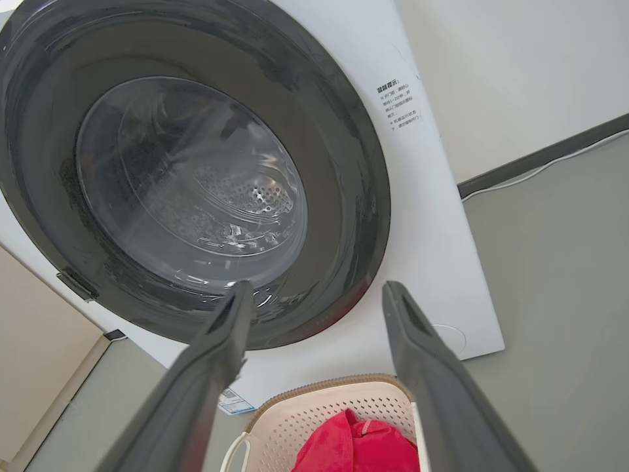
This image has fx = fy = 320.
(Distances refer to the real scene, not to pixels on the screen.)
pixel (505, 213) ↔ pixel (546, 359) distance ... 48.5 cm.
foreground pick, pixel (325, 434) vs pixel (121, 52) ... Pixel (121, 52).
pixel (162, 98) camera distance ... 38.4 cm.
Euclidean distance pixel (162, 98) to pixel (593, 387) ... 72.2 cm.
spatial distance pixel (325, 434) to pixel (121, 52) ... 58.9 cm.
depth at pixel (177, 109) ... 39.4 cm.
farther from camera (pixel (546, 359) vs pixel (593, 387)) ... Pixel (546, 359).
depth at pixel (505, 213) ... 91.0 cm.
